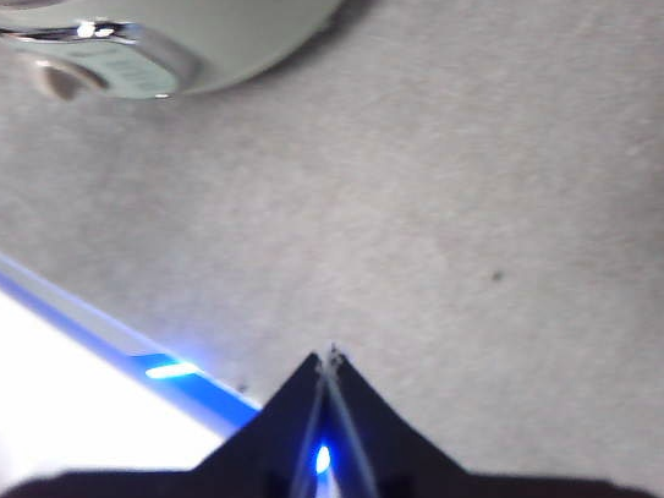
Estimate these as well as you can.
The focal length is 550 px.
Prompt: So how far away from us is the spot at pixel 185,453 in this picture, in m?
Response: 0.346m.

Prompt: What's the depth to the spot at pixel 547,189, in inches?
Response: 11.3in or so.

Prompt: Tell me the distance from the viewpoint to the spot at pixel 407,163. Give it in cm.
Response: Depth: 31.1cm.

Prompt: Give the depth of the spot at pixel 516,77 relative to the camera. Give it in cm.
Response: Roughly 29.4cm.

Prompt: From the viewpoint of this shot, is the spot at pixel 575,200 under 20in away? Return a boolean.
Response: true

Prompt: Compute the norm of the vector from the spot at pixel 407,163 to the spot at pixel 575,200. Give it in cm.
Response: 8.9cm

